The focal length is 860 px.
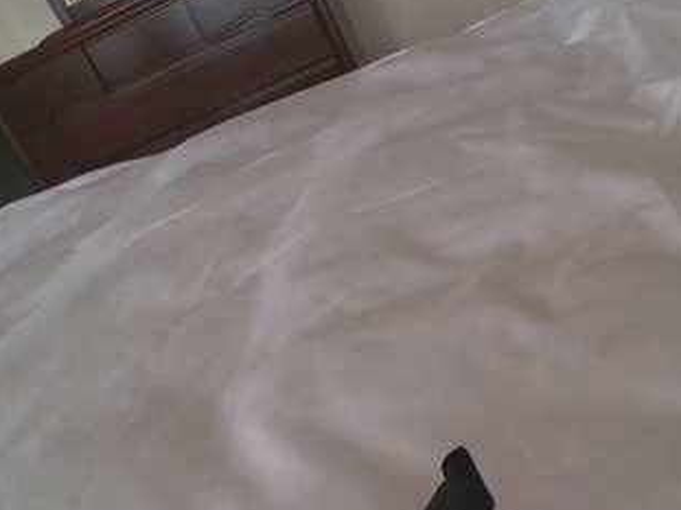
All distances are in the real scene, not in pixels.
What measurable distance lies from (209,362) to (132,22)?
2.458 m

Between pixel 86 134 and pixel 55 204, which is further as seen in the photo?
pixel 86 134

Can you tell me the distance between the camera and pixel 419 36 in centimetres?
317.8

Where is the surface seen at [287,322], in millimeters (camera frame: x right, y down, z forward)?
(-30, 41, 510)

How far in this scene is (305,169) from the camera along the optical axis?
824 millimetres

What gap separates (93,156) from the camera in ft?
9.597

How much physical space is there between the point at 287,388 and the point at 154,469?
7.6cm

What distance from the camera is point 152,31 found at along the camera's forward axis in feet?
9.160

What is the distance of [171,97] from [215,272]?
228.6 centimetres

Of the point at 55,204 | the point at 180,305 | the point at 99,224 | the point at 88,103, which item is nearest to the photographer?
the point at 180,305

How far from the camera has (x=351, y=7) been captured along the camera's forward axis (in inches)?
125.15

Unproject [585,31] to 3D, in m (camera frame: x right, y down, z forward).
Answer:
(0.246, -0.223, 0.859)

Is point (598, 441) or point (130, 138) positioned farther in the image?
point (130, 138)

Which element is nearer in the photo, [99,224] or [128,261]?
[128,261]

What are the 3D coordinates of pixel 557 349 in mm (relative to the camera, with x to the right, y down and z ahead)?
(94, 41, 364)

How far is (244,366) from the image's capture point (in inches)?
19.19

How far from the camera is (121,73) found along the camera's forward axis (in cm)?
283.7

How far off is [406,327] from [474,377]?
0.242ft

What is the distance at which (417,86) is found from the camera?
1009 mm

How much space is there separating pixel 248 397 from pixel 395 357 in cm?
8.6

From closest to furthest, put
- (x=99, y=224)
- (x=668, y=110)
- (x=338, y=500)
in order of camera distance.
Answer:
(x=338, y=500)
(x=668, y=110)
(x=99, y=224)

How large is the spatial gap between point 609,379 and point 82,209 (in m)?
0.960

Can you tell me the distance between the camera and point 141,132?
2.894 metres
